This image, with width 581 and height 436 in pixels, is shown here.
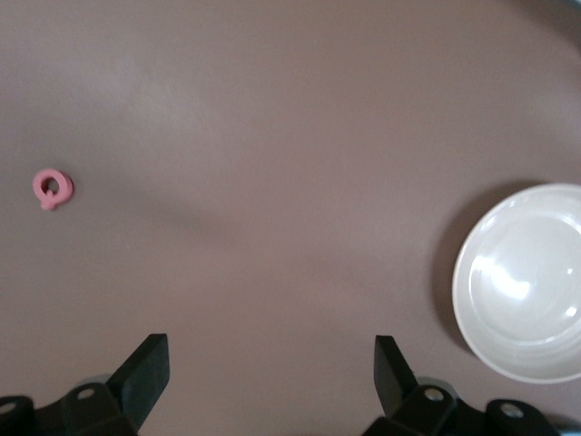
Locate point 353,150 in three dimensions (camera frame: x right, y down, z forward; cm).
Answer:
(6.0, -7.1, 35.2)

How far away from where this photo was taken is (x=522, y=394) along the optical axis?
1.250 ft

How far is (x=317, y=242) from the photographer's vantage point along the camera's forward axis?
1.176 feet

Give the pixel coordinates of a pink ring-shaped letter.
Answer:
(54, 188)

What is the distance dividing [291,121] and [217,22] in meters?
0.118

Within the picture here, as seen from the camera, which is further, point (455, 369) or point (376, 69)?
point (455, 369)

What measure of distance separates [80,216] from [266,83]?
0.226m

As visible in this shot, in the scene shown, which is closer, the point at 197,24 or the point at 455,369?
the point at 197,24

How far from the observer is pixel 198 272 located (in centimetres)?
35.6

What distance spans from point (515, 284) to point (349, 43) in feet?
0.976

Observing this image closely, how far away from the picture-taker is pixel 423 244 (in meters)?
0.363

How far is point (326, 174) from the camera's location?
35.3 cm

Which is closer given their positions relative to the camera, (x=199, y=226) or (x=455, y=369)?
(x=199, y=226)

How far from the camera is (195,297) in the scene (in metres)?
0.358

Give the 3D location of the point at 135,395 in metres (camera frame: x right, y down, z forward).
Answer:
(-0.054, 0.060, 0.120)

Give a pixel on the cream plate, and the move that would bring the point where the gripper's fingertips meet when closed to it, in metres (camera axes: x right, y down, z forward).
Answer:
(490, 310), offset (0.214, 0.029, 0.196)

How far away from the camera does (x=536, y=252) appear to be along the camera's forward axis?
1.176ft

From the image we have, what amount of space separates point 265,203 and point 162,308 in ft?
0.490

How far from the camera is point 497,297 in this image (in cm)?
36.1
